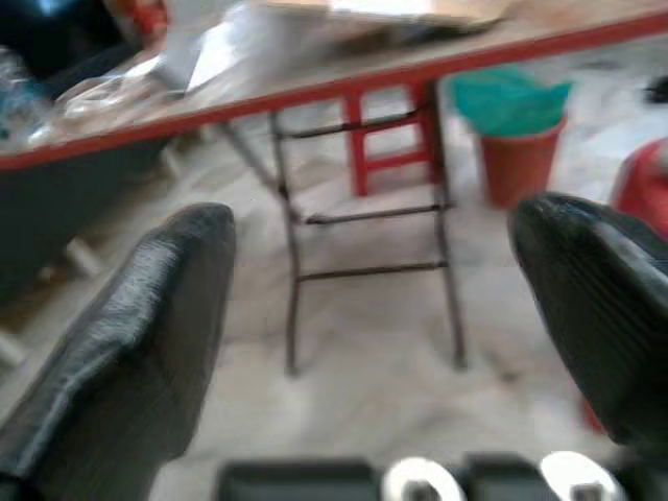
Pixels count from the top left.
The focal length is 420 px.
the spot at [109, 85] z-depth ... 0.724 m
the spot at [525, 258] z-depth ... 0.093 m
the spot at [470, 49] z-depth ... 0.451 m
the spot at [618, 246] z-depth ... 0.065 m
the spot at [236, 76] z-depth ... 0.602 m
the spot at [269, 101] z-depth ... 0.503 m
